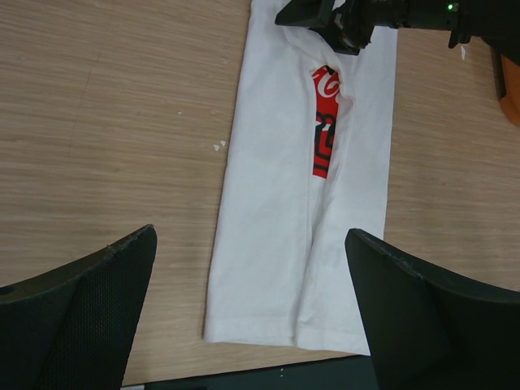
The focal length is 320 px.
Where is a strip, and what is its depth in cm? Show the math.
Location: (251, 231)
Opposite edges: (285, 345), (322, 39)
Apparent span = √((322 - 285)² + (345 - 39)²) = 308 px
True span ≈ 40.5 cm
Depth = focal length · true span / apparent span = 320 · 40.5 / 308 = 42.1 cm
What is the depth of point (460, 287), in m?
0.08
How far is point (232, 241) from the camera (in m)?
0.38
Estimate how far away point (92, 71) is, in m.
0.35
